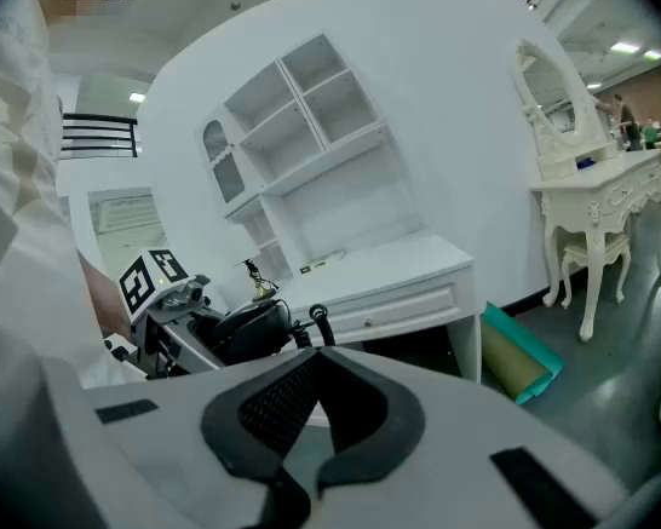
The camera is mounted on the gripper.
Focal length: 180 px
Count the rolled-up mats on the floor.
Two
Camera distance of the desk seen at (395,271)? Round it. Answer in a sentence.
It's about 52 centimetres away.
More than 200 centimetres between the camera and the spot at pixel (259,122)? (Y/N)
N.
I'd like the distance from the camera to the spot seen at (245,327). Round it. Tell me briefly.
18 centimetres.
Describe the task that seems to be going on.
It isn't clear, but a gripper device with printed markers is in use near a white desk, with no object being handled yet.
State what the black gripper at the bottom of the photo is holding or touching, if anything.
The gripper doesn't appear to be holding or touching anything.
